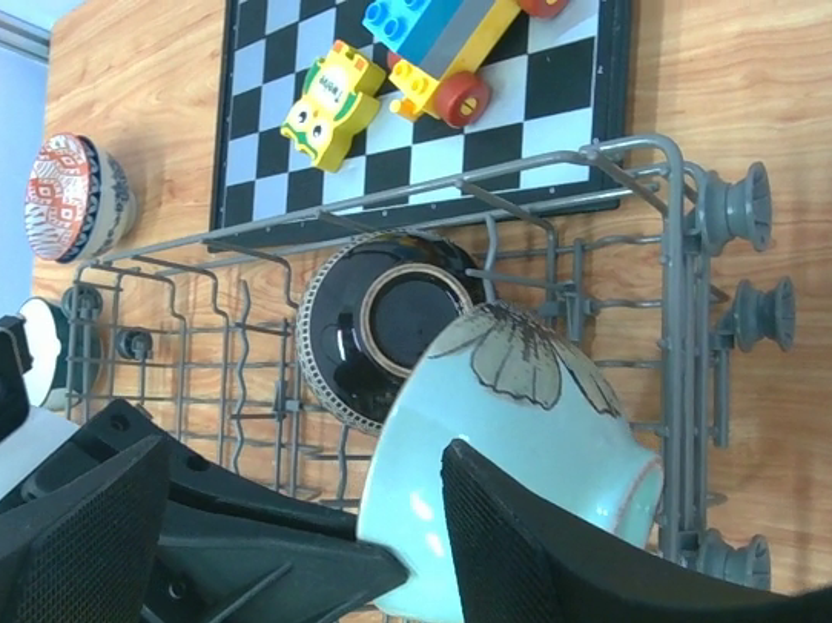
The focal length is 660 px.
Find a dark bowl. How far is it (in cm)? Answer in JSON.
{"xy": [392, 287], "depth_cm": 30.2}
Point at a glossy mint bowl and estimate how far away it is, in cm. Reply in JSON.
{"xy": [505, 390], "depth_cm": 19.7}
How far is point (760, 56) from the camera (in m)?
0.287
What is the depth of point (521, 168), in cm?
25.6
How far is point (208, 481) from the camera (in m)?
0.228
